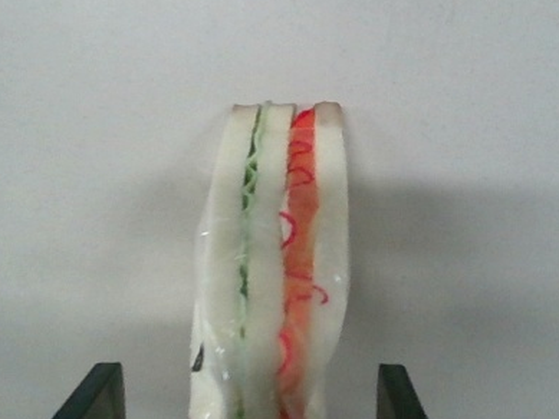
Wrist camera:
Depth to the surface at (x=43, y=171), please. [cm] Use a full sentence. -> From the viewpoint of this photo, the surface at (x=43, y=171) is 23.9 cm away.
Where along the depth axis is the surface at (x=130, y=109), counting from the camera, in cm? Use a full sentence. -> The estimated depth of the surface at (x=130, y=109) from the camera is 23.4 cm.
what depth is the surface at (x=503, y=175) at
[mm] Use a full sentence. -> The surface at (x=503, y=175) has a depth from the camera of 242 mm.
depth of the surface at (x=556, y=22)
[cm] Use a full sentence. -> The distance from the camera to the surface at (x=556, y=22) is 22.8 cm.
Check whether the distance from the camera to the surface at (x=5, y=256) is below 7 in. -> no
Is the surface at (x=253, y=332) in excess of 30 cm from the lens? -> no
